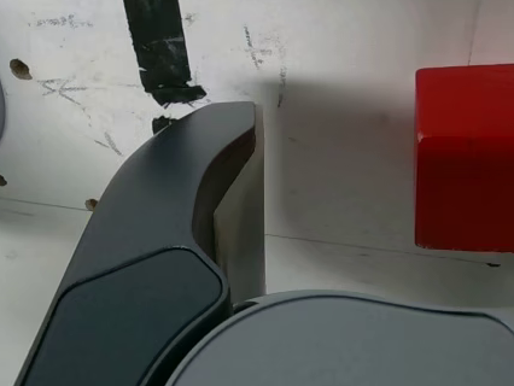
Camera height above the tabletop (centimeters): 14.2
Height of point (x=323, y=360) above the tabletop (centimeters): 11.0
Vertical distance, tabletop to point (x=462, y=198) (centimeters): 4.7
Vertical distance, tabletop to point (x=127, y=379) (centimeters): 11.6
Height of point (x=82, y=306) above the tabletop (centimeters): 10.7
